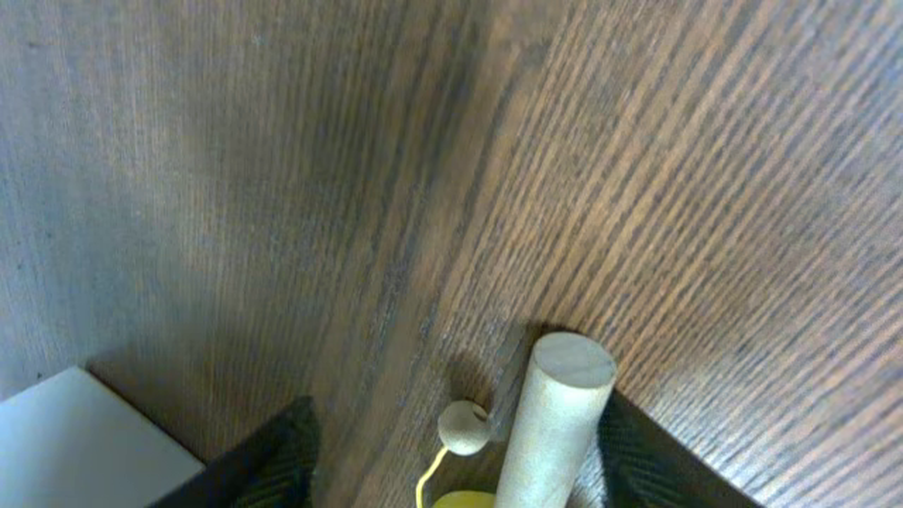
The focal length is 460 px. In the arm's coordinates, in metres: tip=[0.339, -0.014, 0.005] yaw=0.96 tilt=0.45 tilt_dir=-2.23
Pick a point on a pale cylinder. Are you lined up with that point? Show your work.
Pale cylinder: at (569, 381)
Where the gripper would land: (478, 372)
Error right in the image: about 0.023 m
Error up in the image: about 0.015 m
Image right, in the arm's axes = (cos(yaw), sin(yaw)) = (cos(0.96), sin(0.96)) = (0.574, 0.819)
Image up, in the arm's axes = (-sin(yaw), cos(yaw)) = (-0.819, 0.574)
Move = error right * image right + error up * image up = 0.023 * (0.574, 0.819) + 0.015 * (-0.819, 0.574) = (0.001, 0.027) m
Goal = tip + move = (0.339, -0.014) + (0.001, 0.027) = (0.340, 0.013) m
Length of the move = sqrt(0.001^2 + 0.027^2) = 0.027 m
Lined up (within 0.02 m)? 0.027 >= 0.02, so no
